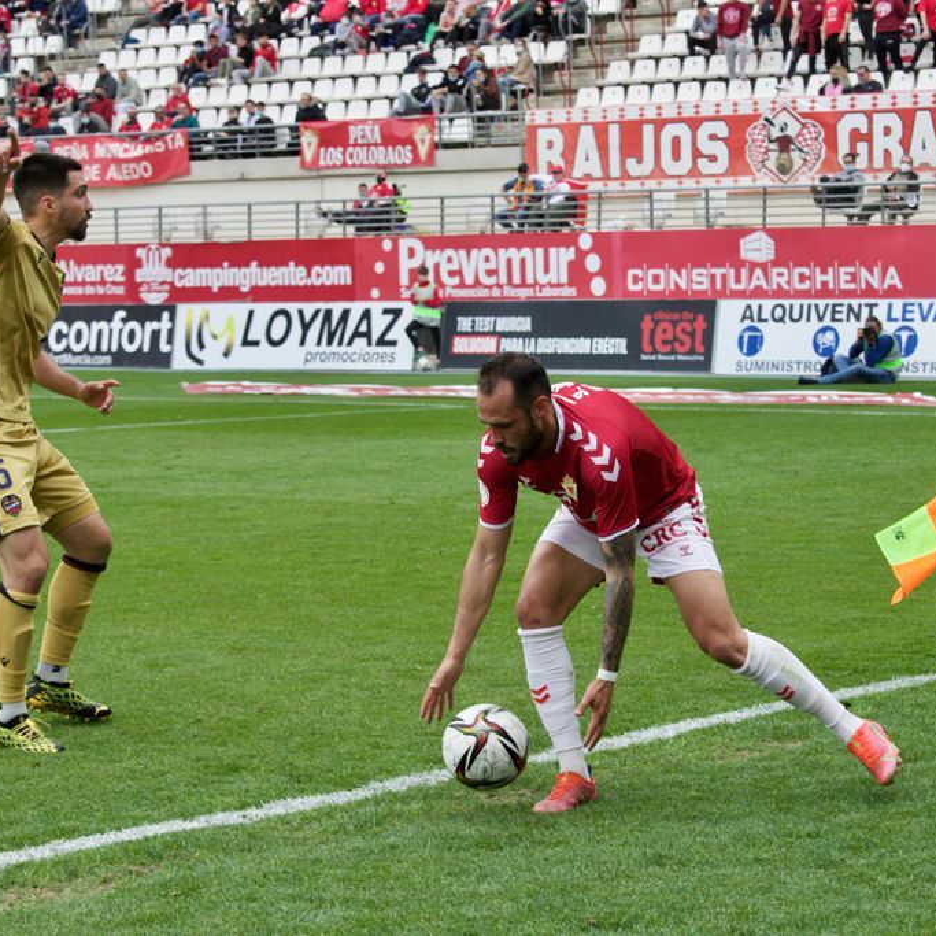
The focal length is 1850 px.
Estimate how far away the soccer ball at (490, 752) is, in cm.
610.5
